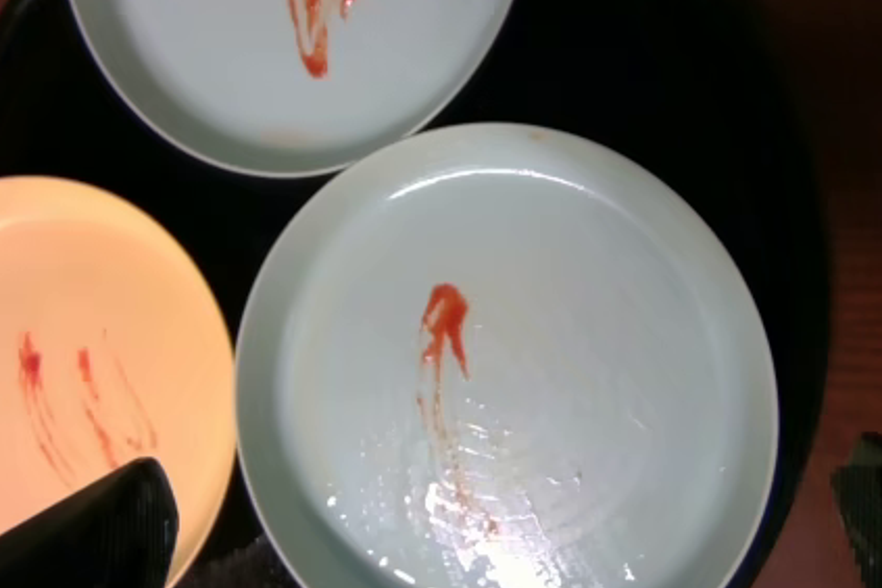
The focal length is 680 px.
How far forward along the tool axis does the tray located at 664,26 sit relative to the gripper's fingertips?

6.8 inches or so.

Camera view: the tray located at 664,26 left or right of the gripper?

Pretty sure it's right.

